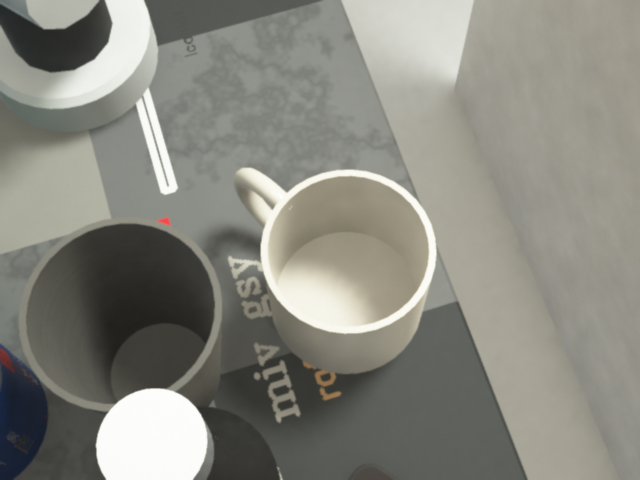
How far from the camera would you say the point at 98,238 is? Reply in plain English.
Somewhere near 0.428 meters.
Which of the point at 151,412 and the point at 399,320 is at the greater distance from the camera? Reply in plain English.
That's the point at 399,320.
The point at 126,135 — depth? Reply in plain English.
Its depth is about 0.562 meters.
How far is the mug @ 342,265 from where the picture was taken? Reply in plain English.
The camera is 0.527 meters from the mug @ 342,265.
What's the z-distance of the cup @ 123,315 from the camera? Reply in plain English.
Around 0.494 meters.
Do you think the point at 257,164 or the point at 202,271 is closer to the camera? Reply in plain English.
I'd say the point at 202,271.
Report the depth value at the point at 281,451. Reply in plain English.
0.495 meters or so.
